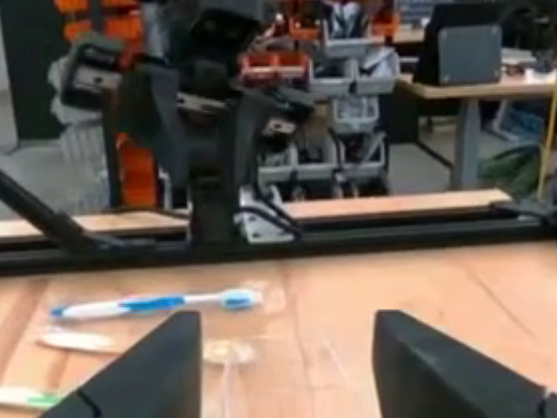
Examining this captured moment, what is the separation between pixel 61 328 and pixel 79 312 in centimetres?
2.9

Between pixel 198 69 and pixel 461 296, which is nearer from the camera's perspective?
pixel 198 69

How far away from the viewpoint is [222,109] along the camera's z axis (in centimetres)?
46.5

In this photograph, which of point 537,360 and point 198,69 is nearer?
point 198,69

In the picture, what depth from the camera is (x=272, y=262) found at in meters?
0.688

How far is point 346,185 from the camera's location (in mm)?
2365

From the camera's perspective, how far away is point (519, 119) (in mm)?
3158

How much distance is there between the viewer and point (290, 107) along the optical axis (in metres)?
0.492

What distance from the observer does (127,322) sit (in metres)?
0.565

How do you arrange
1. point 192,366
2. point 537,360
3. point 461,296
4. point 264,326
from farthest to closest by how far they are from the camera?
point 461,296 > point 264,326 > point 537,360 > point 192,366

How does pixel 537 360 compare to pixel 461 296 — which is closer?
pixel 537 360

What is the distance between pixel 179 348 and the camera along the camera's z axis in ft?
0.283

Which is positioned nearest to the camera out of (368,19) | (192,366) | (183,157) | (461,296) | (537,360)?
(192,366)

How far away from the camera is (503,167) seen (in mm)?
2932

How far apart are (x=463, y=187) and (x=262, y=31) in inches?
93.44

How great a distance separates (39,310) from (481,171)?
2.576 m

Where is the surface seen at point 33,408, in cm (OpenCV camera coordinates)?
(-17.6, 14.3, 44.7)

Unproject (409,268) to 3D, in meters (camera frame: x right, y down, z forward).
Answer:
(0.129, 0.060, 0.666)

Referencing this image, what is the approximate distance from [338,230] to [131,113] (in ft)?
1.118

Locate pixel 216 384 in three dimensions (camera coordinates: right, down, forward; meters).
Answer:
(-0.047, 0.130, 0.474)

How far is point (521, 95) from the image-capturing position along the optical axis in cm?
219.9

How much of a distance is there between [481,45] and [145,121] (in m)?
1.968
